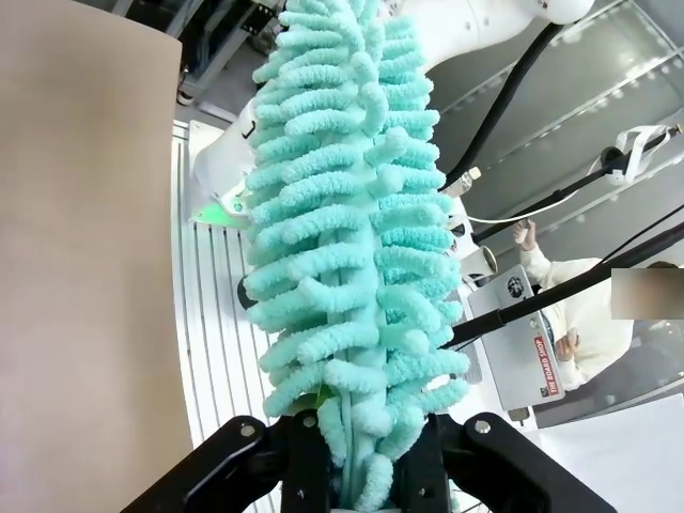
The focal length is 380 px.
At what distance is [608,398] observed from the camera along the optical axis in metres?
1.655

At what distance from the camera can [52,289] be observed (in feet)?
1.073

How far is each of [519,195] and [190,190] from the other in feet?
6.073

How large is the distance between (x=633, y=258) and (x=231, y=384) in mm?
560

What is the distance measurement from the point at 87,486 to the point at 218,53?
1582 millimetres

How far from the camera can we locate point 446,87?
2.204 meters

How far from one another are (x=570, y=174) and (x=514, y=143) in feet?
1.196

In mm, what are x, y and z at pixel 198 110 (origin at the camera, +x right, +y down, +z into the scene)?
(-626, -685, 1410)

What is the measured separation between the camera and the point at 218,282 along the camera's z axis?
609 millimetres

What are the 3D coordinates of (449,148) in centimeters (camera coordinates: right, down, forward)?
(61.3, -79.3, 223.8)

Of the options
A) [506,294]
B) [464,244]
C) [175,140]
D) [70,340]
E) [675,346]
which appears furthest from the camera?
[675,346]

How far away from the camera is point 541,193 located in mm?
1885

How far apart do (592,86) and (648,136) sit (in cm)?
116.0

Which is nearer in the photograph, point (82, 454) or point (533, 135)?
point (82, 454)

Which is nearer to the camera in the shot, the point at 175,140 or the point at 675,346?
the point at 175,140

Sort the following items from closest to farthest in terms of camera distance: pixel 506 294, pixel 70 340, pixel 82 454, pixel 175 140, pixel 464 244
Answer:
pixel 82 454, pixel 70 340, pixel 175 140, pixel 506 294, pixel 464 244

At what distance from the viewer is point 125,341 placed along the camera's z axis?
36.9 centimetres

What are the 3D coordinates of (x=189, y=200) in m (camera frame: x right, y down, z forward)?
(-0.263, -0.125, 0.587)

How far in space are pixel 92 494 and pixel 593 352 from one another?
1.446 m

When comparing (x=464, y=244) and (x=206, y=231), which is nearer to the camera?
(x=206, y=231)

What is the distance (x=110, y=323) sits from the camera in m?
0.365

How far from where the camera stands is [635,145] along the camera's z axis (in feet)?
2.583

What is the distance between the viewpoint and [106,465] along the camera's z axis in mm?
289
